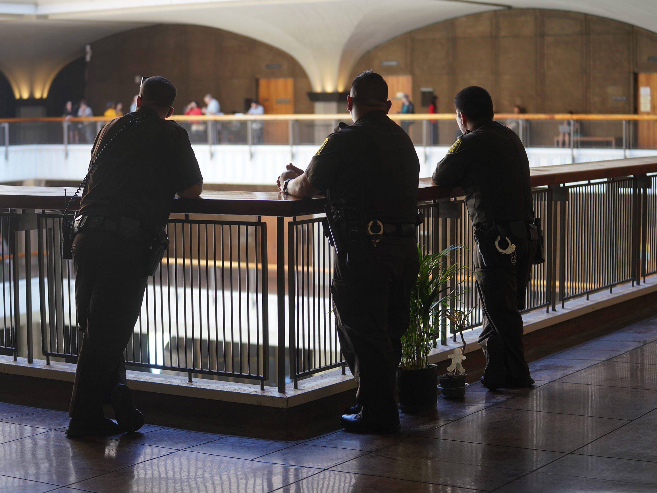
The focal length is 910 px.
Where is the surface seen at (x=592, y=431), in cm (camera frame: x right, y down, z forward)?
(121, 85, 416)

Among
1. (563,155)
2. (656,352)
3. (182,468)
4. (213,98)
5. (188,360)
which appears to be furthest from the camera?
(213,98)

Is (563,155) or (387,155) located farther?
(563,155)

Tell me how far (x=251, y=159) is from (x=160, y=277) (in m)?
15.5

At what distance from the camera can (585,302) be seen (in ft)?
20.8

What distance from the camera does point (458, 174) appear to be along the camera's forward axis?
4729 mm

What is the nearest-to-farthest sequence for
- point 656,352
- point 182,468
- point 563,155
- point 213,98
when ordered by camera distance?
point 182,468 < point 656,352 < point 563,155 < point 213,98

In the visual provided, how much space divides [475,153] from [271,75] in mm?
25302

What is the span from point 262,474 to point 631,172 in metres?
4.17

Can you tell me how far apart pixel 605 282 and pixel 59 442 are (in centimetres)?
418

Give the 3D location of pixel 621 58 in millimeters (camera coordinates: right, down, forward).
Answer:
(7687, -4922, 23791)

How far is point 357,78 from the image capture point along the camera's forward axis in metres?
4.07

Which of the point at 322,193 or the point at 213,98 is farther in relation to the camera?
the point at 213,98

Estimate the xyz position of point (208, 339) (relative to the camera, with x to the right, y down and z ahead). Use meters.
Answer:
(-0.60, 0.46, 4.54)

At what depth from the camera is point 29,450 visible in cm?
405

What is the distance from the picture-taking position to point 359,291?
4.06 meters

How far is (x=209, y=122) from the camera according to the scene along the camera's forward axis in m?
19.9

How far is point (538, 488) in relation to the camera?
342cm

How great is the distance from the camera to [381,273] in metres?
4.05

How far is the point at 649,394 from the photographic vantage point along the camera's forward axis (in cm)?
482

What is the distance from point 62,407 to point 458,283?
227cm

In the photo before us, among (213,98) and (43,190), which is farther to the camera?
(213,98)

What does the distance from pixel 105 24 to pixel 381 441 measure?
27744 millimetres
